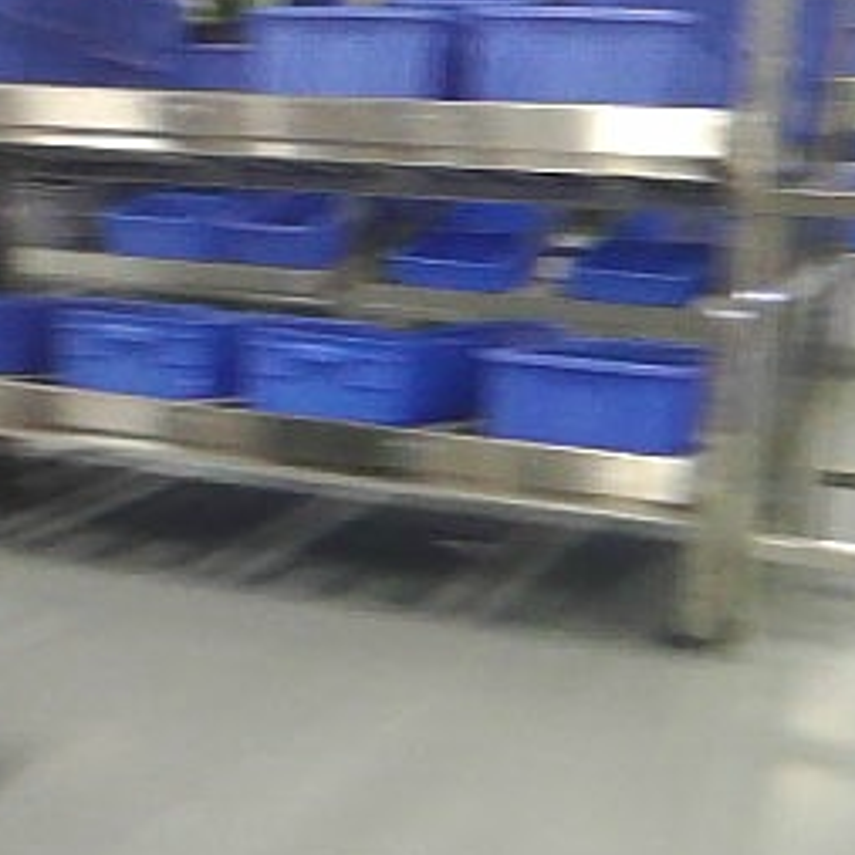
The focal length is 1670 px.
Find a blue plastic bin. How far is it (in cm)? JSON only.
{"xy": [572, 390], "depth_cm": 279.7}
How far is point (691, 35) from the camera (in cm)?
260.9
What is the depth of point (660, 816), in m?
2.319
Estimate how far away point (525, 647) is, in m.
2.928
